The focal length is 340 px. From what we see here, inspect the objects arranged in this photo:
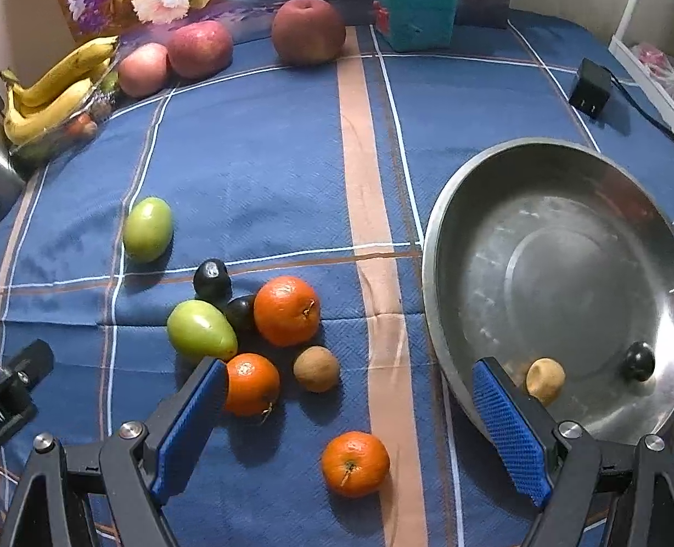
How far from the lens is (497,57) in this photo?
0.292 metres

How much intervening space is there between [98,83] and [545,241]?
48.0 cm

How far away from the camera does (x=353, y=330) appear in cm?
20.2

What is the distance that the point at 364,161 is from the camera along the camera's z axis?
245 millimetres

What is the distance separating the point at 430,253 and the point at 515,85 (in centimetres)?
24.2

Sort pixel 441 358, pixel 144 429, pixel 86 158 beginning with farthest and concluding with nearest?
pixel 86 158
pixel 441 358
pixel 144 429

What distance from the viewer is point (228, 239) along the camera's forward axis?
0.236 meters

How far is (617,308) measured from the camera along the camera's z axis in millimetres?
185

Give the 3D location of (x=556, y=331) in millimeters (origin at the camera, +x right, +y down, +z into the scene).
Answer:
(145, 39, 187)

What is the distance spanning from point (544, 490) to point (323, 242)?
0.193 m

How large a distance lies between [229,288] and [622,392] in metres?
0.286

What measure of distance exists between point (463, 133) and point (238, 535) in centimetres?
34.0

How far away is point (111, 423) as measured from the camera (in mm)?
193

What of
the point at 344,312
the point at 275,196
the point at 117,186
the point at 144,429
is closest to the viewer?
the point at 144,429

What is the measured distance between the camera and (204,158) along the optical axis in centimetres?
26.8

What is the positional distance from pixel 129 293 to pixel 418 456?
234mm

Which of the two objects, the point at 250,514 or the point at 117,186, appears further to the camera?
the point at 117,186

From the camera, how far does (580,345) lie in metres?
0.181

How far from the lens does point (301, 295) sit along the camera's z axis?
0.183 metres

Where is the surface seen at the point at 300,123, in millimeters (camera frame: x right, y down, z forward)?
(-32, -129, 268)

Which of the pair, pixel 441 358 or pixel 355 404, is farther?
pixel 355 404

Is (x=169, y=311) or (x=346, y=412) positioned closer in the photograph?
(x=346, y=412)

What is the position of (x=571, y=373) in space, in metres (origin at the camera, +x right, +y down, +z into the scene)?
(0.153, 0.067, 0.175)
